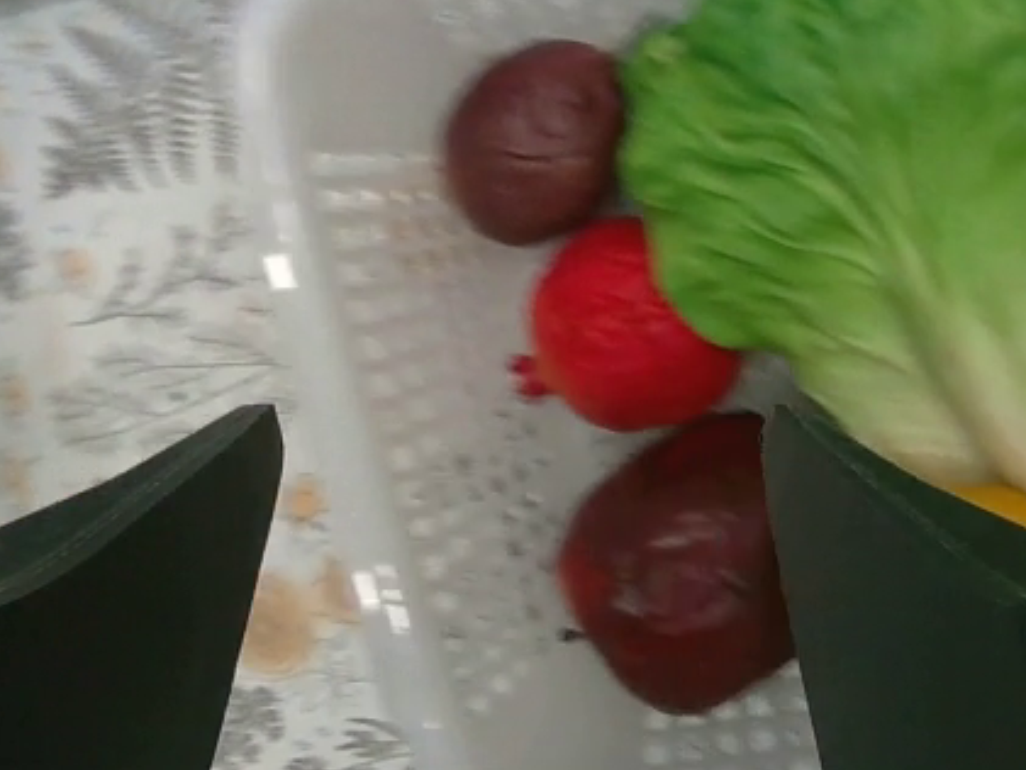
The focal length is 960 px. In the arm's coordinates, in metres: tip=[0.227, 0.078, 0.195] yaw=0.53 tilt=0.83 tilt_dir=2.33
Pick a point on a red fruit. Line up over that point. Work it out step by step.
Red fruit: pixel (612, 335)
Where the gripper would land: (624, 348)
Gap right in the image ≈ -0.003 m
Gap up in the image ≈ 0.004 m
Image right, in the arm's axes = (cos(yaw), sin(yaw)) = (cos(0.53), sin(0.53)) = (0.863, 0.506)
Image up, in the arm's axes = (-sin(yaw), cos(yaw)) = (-0.506, 0.863)
Move = gap right * image right + gap up * image up = -0.003 * (0.863, 0.506) + 0.004 * (-0.506, 0.863) = (-0.005, 0.002) m
Target = tip + move = (0.227, 0.078) + (-0.005, 0.002) = (0.222, 0.080) m
Length of the move = sqrt((-0.005)^2 + 0.002^2) = 0.005 m
Lined up before the move (within 0.02 m)? 0.005 < 0.02, so yes
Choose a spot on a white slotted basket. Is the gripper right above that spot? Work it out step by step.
White slotted basket: pixel (344, 325)
Where the gripper would land: (624, 348)
Gap right in the image ≈ -0.071 m
Gap up in the image ≈ 0.007 m
Image right, in the arm's axes = (cos(yaw), sin(yaw)) = (cos(0.53), sin(0.53)) = (0.863, 0.506)
Image up, in the arm's axes = (-sin(yaw), cos(yaw)) = (-0.506, 0.863)
Move = gap right * image right + gap up * image up = -0.071 * (0.863, 0.506) + 0.007 * (-0.506, 0.863) = (-0.065, -0.030) m
Target = tip + move = (0.227, 0.078) + (-0.065, -0.030) = (0.162, 0.048) m
Length of the move = sqrt((-0.065)^2 + (-0.030)^2) = 0.072 m
Lined up (within 0.02 m)? 0.072 >= 0.02, so no
